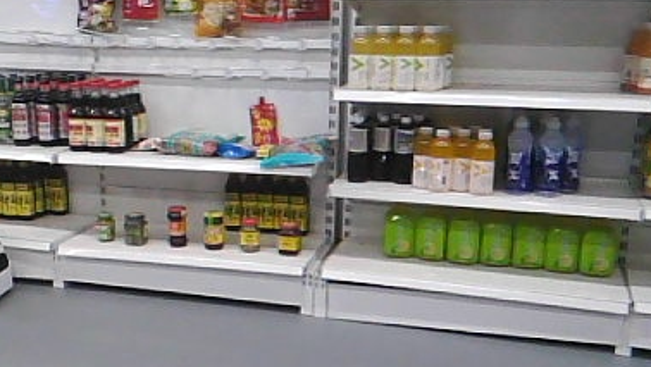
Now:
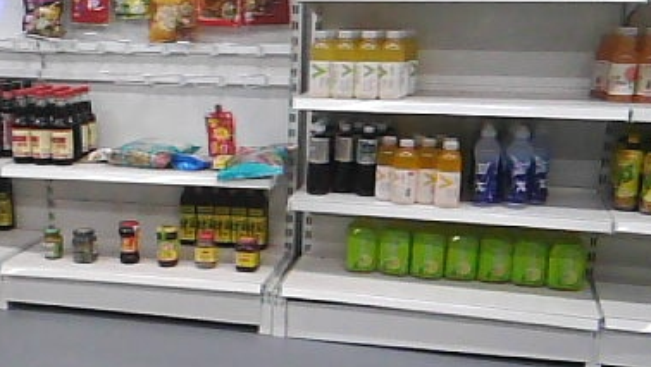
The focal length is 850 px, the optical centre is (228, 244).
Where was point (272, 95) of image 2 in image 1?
[313, 88]
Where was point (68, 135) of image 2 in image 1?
[120, 124]
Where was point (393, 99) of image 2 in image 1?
[429, 91]
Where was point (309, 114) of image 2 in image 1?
[348, 105]
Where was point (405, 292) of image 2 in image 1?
[442, 276]
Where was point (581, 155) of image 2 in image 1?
[611, 146]
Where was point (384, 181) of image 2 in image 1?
[421, 170]
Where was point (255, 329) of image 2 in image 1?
[297, 310]
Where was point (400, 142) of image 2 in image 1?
[436, 132]
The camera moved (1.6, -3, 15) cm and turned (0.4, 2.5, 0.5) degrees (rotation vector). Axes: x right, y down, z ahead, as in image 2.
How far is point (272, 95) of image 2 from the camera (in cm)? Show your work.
In image 1: (313, 88)
Lens distortion: small
With the camera's turn undone = (313, 88) rotated by (-0.4, -2.5, -0.5) degrees = (274, 94)
Shift in x = 274 - 272 = 2 px, too small to triangulate
Estimated depth ≈ 281.8 cm
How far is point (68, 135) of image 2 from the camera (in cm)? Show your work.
In image 1: (120, 124)
Lens distortion: small
With the camera's turn undone = (120, 124) rotated by (-0.4, -2.5, -0.5) degrees = (81, 130)
Shift in x = 81 - 68 = 13 px
Pixels from centre = 81 - 228 = -147 px
Depth = (focal length * move right - pixels from centre * move ahead) / shift = (850 * 1.6 - (-147) * 15) / 13 = (1360 - (-2205)) / 13 = 3565 / 13 = 274.2 cm
